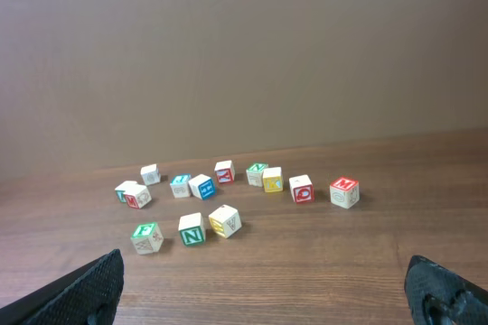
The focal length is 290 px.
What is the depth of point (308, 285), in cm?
30.5
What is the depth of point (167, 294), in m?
0.328
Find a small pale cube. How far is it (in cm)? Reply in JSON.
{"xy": [192, 228], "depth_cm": 38.7}
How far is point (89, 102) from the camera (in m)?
0.641
